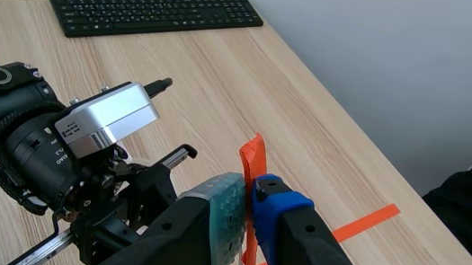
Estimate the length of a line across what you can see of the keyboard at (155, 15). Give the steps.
Actual size ≈ 40.8 cm
Edges: (56, 15), (258, 15)
Size in pixels = 258 − 56 = 202 px
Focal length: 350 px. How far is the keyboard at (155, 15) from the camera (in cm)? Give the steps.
Distance = focal length × actual size / size in pixels = 350 × 40.8 / 202 = 70.7 cm
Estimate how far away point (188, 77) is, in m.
0.64
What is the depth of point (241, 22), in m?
0.78
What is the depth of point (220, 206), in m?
0.11
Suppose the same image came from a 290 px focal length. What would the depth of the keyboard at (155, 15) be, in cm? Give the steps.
Distance = focal length × actual size / size in pixels = 290 × 40.8 / 202 = 58.6 cm
